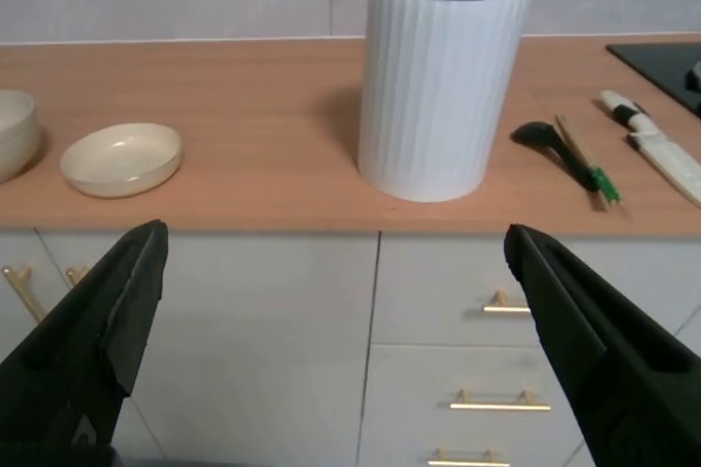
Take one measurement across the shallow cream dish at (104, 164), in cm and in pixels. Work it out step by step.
Real span ≈ 12.9 cm
Edge pixels: (63, 175), (181, 145)
Span in pixels = √((181 − 63)² + (175 − 145)²) = 122 px
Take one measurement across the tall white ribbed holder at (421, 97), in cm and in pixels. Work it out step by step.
Real span ≈ 12.9 cm
Edge pixels: (362, 94), (503, 103)
Span in pixels = √((503 − 362)² + (103 − 94)²) = 141 px
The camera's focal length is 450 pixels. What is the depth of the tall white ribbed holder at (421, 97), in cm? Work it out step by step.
Distance from the camera = focal length × real span / span in pixels = 450 × 12.9 / 141 = 41.2 cm
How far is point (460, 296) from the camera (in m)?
0.531
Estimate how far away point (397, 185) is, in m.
0.451
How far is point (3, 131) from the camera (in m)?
0.455
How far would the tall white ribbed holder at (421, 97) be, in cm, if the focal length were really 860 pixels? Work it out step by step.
Distance from the camera = focal length × real span / span in pixels = 860 × 12.9 / 141 = 78.7 cm
